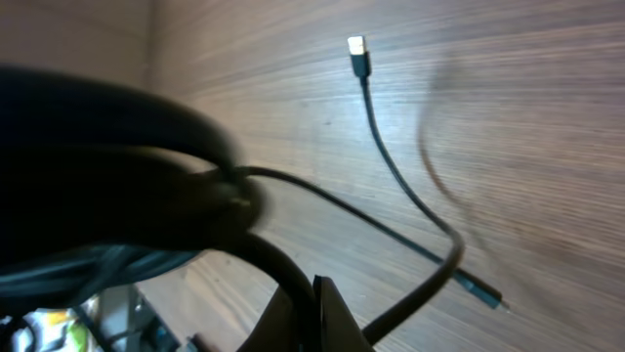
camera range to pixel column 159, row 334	2.073 m.
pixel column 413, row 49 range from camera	0.299 m.
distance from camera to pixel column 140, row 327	2.164 m.
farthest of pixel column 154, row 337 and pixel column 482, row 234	Pixel column 154, row 337.
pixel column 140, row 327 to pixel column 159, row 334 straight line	0.201 m.
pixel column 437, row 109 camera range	0.282 m.
